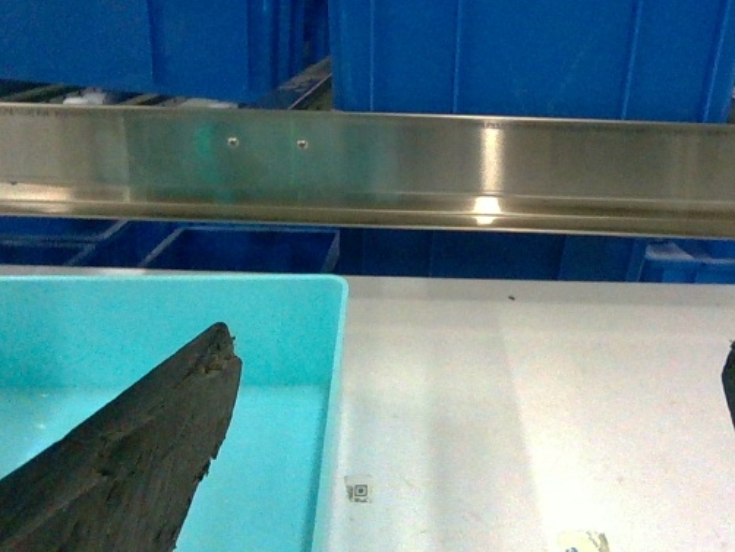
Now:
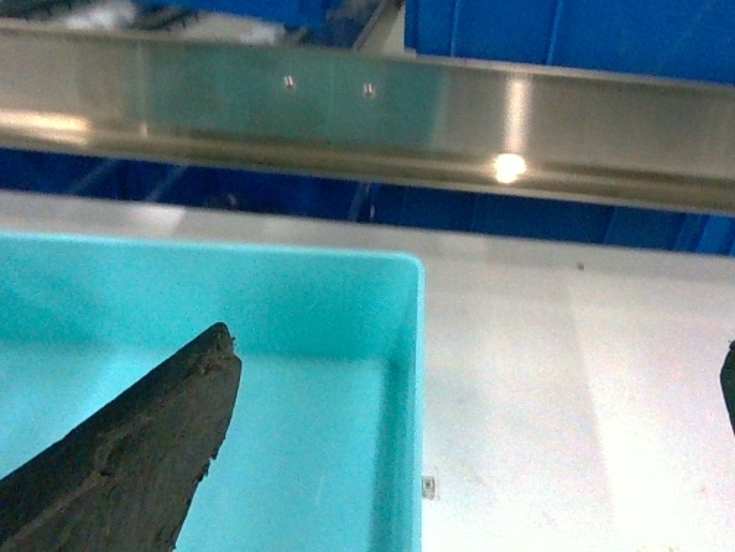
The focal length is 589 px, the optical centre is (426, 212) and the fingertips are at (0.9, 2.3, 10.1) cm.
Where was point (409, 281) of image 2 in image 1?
[333, 299]
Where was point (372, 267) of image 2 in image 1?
[302, 288]
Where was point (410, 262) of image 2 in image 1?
[337, 281]
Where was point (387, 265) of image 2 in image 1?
[314, 286]
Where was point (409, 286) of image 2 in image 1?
[333, 304]
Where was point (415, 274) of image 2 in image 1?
[339, 291]
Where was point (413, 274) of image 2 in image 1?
[338, 292]
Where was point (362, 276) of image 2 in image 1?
[293, 297]
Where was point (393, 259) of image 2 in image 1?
[321, 280]
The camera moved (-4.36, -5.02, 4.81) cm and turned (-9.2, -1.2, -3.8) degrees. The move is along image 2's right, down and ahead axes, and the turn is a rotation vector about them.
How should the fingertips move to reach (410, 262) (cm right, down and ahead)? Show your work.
Same point in image 1: (337, 281)
Lens distortion: small
With the camera's turn undone = (337, 281) rotated by (9.2, 1.2, 3.8) degrees = (349, 181)
Disparity in y = 181 - 262 = -81 px
Pixels from centre = 181 - 212 = -31 px
Depth = (focal length × move down - pixels from centre × move ahead) / disparity = (589 × (-5.02) - (-31) × 4.81) / (-81) = (-2956.78 - (-149.11)) / (-81) = -2807.67 / (-81) = 34.7 cm
Right of the camera = (x - centre x) × depth / focal length = (410 - 426) × 34.7 / 589 = -0.9 cm
Down from the camera = (y - centre y) × depth / focal length = (262 - 212) × 34.7 / 589 = 2.9 cm
From the fingertips = (right, down, depth) - fingertips = (-0.9, 2.9, 34.7) - (0.9, 2.3, 10.1) = (-1.8, 0.6, 24.6) cm
Between the fingers? no
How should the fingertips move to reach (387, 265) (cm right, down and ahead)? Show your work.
Same point in image 1: (314, 286)
Lens distortion: small
With the camera's turn undone = (314, 286) rotated by (9.2, 1.2, 3.8) degrees = (326, 184)
Disparity in y = 184 - 265 = -81 px
Pixels from centre = 184 - 212 = -28 px
Depth = (focal length × move down - pixels from centre × move ahead) / disparity = (589 × (-5.02) - (-28) × 4.81) / (-81) = (-2956.78 - (-134.68)) / (-81) = -2822.1 / (-81) = 34.8 cm
Right of the camera = (x - centre x) × depth / focal length = (387 - 426) × 34.8 / 589 = -2.3 cm
Down from the camera = (y - centre y) × depth / focal length = (265 - 212) × 34.8 / 589 = 3.1 cm
From the fingertips = (right, down, depth) - fingertips = (-2.3, 3.1, 34.8) - (0.9, 2.3, 10.1) = (-3.2, 0.8, 24.7) cm
Between the fingers? no
